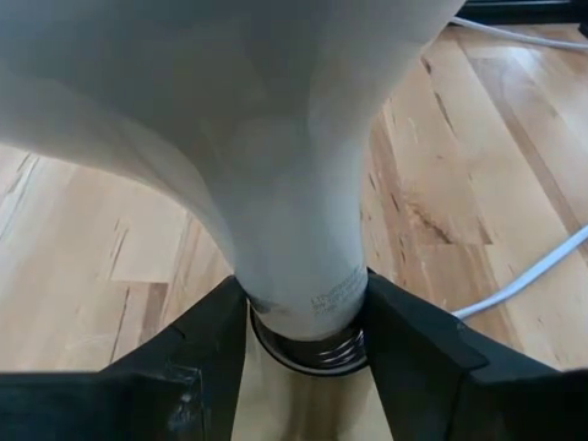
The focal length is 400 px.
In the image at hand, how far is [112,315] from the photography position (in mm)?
197

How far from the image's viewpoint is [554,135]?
293mm

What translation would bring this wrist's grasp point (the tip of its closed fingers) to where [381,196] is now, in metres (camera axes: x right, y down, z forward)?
(0.050, -0.035, 0.144)

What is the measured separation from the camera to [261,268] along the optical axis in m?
0.081

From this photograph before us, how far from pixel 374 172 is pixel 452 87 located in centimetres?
13.3

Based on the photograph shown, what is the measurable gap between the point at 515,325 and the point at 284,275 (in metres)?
0.160

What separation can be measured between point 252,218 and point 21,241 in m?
0.224

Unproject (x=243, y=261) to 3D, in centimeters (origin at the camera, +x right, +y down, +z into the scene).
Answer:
(-1.1, 0.8, 8.1)

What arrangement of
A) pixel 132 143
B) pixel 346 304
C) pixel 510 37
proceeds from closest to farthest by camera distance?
pixel 132 143 → pixel 346 304 → pixel 510 37

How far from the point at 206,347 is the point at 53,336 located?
168 mm

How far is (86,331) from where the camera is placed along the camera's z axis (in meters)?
0.192

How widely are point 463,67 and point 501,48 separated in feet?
0.192

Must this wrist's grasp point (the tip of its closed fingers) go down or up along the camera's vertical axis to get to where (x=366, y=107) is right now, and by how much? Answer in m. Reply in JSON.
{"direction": "up", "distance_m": 0.039}

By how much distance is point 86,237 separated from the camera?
232 millimetres

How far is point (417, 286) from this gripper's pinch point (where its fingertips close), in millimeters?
116

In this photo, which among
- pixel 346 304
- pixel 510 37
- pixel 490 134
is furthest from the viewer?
pixel 510 37

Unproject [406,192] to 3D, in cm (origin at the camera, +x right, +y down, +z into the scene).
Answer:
(7.0, -1.7, 25.5)

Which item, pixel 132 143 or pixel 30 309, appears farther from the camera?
pixel 30 309

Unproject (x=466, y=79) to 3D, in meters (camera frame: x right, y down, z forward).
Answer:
(0.148, -0.122, 0.349)

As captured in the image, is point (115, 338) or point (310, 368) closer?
point (310, 368)

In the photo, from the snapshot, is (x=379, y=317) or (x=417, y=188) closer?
(x=379, y=317)

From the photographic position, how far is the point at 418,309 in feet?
0.268

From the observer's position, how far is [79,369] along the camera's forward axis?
179mm

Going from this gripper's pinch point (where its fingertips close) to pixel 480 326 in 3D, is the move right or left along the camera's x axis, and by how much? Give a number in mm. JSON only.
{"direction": "right", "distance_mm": 84}

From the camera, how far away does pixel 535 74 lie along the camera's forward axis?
353mm

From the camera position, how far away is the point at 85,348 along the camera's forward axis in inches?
7.29

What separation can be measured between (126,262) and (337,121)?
19.0 cm
